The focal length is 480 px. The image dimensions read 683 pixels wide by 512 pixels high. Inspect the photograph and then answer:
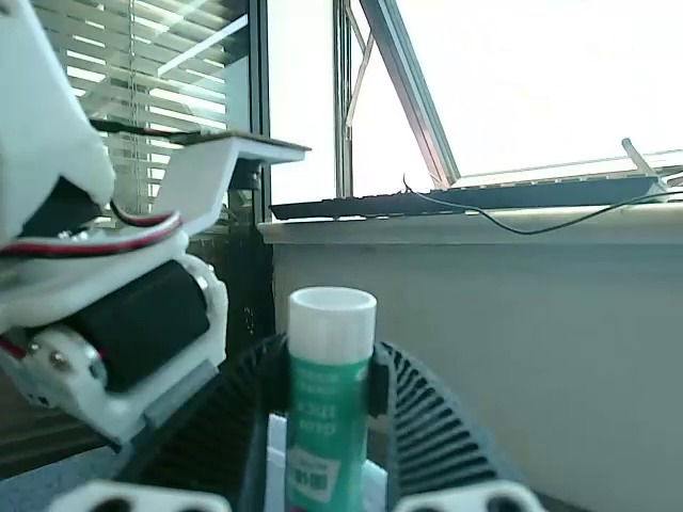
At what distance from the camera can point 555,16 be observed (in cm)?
71.7

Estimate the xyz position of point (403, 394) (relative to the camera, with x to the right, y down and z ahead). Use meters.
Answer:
(0.011, 0.030, 0.104)

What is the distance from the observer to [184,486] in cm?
7.7

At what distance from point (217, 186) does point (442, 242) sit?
1.170 ft

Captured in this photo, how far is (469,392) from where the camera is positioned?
0.503 meters

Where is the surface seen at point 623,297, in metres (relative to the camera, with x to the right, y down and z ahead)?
(0.217, 0.033, 0.387)

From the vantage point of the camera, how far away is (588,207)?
14.91 inches

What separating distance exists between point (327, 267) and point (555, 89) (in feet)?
1.507

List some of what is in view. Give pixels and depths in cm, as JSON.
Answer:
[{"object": "glue stick", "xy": [331, 416], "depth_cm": 11.5}]

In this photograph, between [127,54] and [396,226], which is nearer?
[396,226]

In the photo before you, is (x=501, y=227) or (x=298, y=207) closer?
(x=501, y=227)

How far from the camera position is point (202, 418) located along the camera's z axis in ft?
0.303

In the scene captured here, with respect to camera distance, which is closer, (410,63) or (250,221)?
(250,221)

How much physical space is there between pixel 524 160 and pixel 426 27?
29.4 centimetres

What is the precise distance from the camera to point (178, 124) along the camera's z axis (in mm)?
694

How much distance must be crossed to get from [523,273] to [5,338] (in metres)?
0.410

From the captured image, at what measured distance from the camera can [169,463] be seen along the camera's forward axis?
8.0 cm

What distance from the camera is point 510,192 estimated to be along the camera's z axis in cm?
42.4
